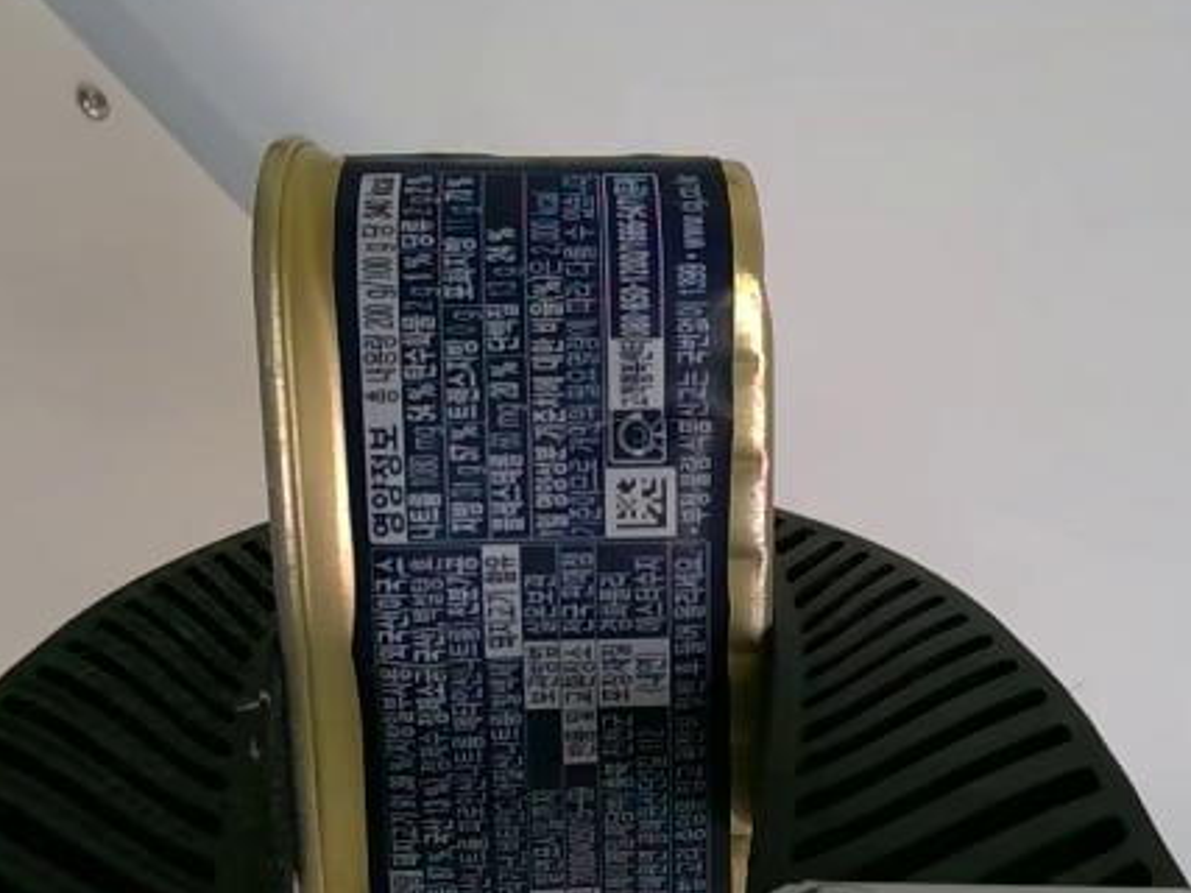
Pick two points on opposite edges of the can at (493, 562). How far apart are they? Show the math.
Physical size ≈ 4.7 cm
Edges: (277, 577), (770, 545)
Apparent size = √((770 − 277)² + (577 − 545)²) = 494 px
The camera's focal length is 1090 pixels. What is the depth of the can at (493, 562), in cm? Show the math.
Depth = focal length × physical size / apparent size = 1090 × 4.7 / 494 = 10.4 cm
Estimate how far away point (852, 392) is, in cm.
59.2
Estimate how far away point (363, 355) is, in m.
0.101
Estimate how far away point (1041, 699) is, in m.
0.099
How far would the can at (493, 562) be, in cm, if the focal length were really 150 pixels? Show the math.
Depth = focal length × physical size / apparent size = 150 × 4.7 / 494 = 1.4 cm
